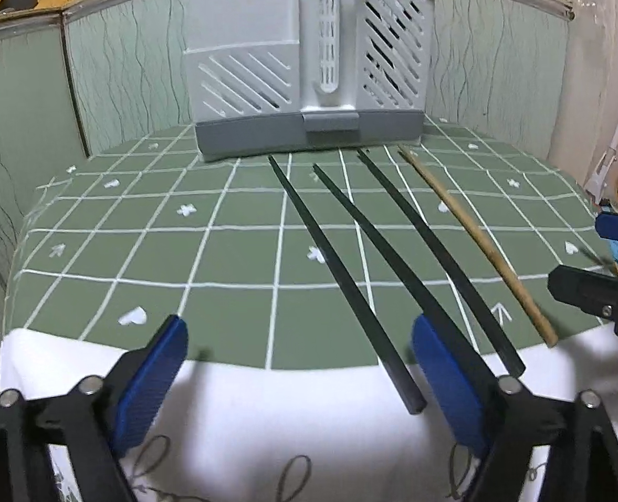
- Which is nearer in depth, the wooden chopstick at (485, 242) or the grey utensil holder at (309, 61)? Reply in plain English.
- That would be the wooden chopstick.
- Report the depth value at the tablecloth at (193, 255). Give it in centimeters. Roughly is fine. Reply in plain English.
- I'd estimate 19 centimeters.
- Would you say the surface at (291, 48) or the surface at (380, 137) is farther from the camera? Reply in plain English.
- It's the surface at (380, 137).
- Say how much deeper the surface at (395, 113) sits than the surface at (366, 200). Give it in centimeters. Roughly is fine. Reply in plain English.
- Something like 7 centimeters.
